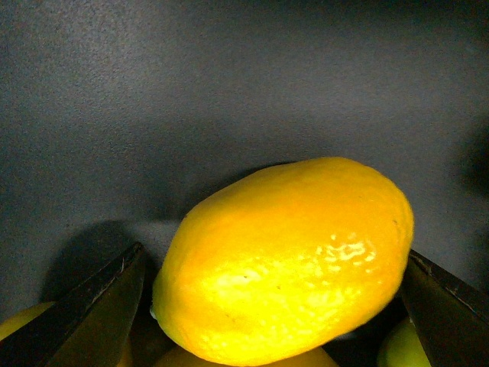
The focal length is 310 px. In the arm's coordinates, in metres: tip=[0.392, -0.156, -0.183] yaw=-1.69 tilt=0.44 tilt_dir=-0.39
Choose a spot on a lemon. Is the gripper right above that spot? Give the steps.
Lemon: pixel (283, 260)
Where the gripper would land: (268, 255)
Offset right in the picture: about -0.003 m
Offset up in the picture: about 0.008 m
Picture right, in the arm's axes = (cos(yaw), sin(yaw)) = (cos(-1.69), sin(-1.69)) = (-0.119, -0.993)
Picture up, in the arm's axes = (-sin(yaw), cos(yaw)) = (0.993, -0.119)
Move = offset right * picture right + offset up * picture up = -0.003 * (-0.119, -0.993) + 0.008 * (0.993, -0.119) = (0.008, 0.002) m
Target = tip + move = (0.392, -0.156) + (0.008, 0.002) = (0.400, -0.154) m
Length of the move = sqrt(0.008^2 + 0.002^2) = 0.008 m
Lined up (within 0.02 m)? 0.008 < 0.02, so yes
